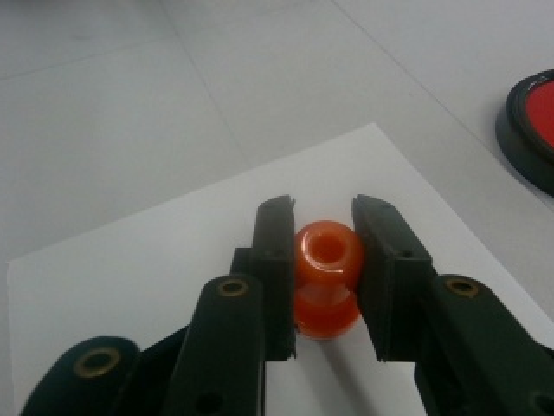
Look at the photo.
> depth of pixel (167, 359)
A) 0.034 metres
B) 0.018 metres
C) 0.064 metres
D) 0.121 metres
C) 0.064 metres
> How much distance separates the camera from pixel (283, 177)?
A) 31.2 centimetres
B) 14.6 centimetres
B) 14.6 centimetres
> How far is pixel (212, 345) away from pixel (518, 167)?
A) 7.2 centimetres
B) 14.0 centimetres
B) 14.0 centimetres
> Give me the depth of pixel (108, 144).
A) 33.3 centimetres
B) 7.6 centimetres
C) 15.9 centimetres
C) 15.9 centimetres
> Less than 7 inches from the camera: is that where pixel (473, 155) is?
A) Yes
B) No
A) Yes
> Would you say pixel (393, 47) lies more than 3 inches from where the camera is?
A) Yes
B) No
A) Yes
